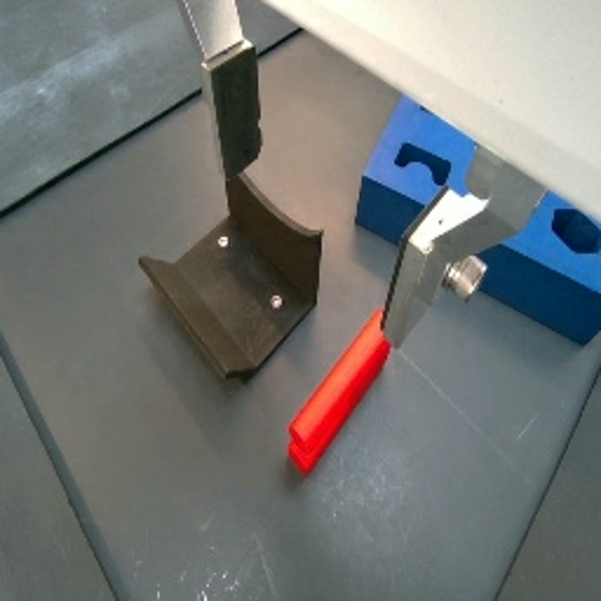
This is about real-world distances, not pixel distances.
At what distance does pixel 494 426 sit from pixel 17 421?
37.2cm

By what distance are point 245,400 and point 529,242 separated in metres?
0.263

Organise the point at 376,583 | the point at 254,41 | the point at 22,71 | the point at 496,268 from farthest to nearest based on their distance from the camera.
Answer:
the point at 254,41, the point at 22,71, the point at 496,268, the point at 376,583

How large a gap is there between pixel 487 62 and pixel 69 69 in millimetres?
479

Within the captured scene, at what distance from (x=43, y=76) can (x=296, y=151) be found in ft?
0.937

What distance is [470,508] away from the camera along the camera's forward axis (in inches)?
10.49

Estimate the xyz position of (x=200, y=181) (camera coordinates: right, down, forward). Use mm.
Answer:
(-105, -100, 413)

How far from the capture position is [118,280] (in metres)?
0.352

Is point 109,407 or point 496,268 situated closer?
point 109,407

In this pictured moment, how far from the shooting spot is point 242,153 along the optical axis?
16.4 cm

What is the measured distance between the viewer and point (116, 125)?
1.417ft

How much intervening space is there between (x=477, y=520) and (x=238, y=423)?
0.186 meters

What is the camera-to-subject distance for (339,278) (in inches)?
14.07

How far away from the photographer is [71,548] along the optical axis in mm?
237

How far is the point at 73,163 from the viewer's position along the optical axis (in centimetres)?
41.2

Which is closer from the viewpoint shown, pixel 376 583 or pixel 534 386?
pixel 376 583

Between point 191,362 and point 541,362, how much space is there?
0.306 meters

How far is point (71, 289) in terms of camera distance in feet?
1.139

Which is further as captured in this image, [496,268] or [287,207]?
[287,207]

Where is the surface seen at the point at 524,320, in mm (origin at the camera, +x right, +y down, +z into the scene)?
(215, 14, 338)

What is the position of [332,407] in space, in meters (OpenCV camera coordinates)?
(0.026, 0.054, 0.248)

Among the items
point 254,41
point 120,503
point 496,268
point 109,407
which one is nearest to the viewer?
point 120,503

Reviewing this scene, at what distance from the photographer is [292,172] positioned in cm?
42.2
